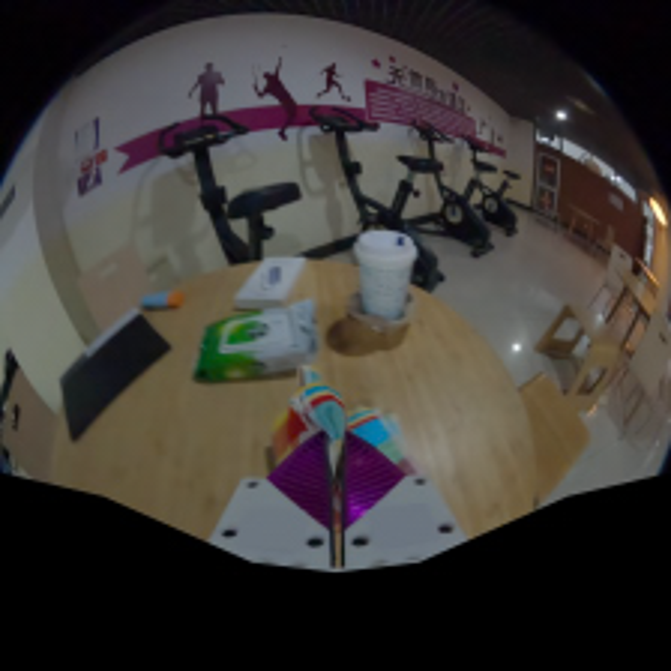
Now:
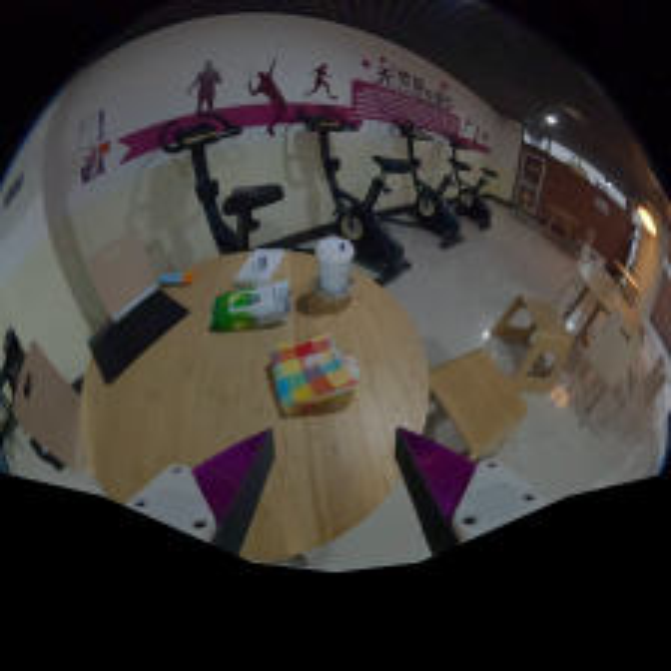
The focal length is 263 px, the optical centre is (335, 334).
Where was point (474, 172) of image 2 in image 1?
[498, 174]
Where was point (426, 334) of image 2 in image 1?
hidden
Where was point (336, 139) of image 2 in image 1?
[354, 143]
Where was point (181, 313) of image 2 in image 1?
[161, 348]
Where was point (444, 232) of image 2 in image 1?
[474, 239]
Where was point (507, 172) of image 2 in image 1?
[526, 174]
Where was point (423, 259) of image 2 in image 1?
[456, 269]
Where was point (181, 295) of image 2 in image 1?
[165, 322]
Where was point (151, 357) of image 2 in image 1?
[118, 414]
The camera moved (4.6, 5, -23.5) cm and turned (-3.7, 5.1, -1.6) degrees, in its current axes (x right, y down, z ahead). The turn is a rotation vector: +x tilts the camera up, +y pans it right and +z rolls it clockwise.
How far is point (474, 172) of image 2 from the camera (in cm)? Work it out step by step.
In image 1: (498, 174)
Lens distortion: too large to triangulate
Estimated depth ~ 409.4 cm
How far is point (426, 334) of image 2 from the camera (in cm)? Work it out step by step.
In image 1: hidden, so can't triangulate
Estimated depth ~ 177.8 cm
